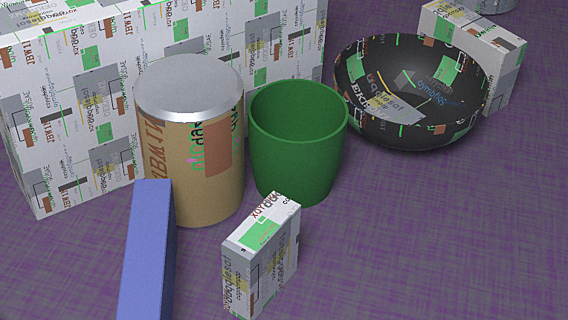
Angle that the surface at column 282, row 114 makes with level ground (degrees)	86
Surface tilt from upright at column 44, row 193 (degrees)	0
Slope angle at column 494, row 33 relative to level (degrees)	0
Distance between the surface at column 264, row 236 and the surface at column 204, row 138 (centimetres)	7.8
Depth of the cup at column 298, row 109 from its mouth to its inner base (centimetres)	6.8
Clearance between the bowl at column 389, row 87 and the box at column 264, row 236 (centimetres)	12.2
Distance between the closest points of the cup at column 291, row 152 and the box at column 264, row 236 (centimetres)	4.2
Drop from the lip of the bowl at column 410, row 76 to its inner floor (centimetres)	4.6
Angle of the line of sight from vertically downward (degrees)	46
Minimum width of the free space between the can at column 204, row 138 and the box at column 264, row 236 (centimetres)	4.6
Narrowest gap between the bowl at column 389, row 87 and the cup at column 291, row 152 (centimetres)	1.8
